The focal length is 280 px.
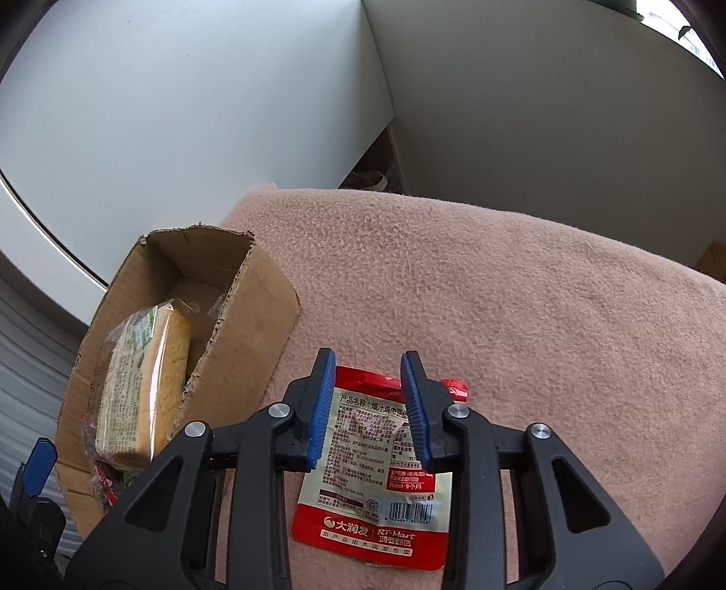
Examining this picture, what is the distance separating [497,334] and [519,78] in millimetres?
532

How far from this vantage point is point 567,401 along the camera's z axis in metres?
0.10

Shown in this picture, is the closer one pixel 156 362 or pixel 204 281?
pixel 156 362

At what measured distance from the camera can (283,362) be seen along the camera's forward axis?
0.531ft

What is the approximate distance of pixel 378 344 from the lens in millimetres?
152

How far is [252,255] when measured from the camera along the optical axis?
4.98 inches

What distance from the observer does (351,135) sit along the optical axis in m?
0.46

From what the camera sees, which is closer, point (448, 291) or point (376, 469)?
point (376, 469)

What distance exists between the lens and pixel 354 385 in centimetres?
13.4

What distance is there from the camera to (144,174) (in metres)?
0.18

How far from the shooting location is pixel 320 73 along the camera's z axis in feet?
1.11

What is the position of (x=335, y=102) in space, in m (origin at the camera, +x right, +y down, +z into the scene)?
(-0.048, -0.305, 0.389)

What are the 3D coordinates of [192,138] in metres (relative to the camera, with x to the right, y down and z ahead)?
(-0.175, -0.151, 0.216)

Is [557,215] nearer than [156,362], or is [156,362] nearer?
[156,362]

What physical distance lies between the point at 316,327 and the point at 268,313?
0.03m

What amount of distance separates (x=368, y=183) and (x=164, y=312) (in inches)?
22.79

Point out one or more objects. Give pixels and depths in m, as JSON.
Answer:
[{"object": "pinkish blanket", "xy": [499, 295], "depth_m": 0.146}, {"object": "wrapped sliced loaf", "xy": [145, 377], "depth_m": 0.116}, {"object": "open cardboard box", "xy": [254, 318], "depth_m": 0.133}]

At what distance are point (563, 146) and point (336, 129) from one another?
1.549 ft
